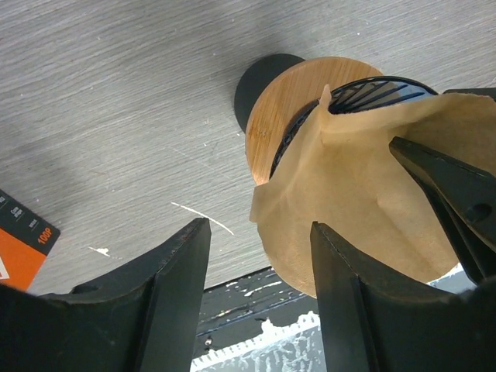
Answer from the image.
Q1. How far does the TCP still need to travel forward to reach the level of the brown paper coffee filter, in centimeters?
A1. 2.6 centimeters

Q2. So is the brown paper coffee filter left of the fingers, or right of them?
A2. right

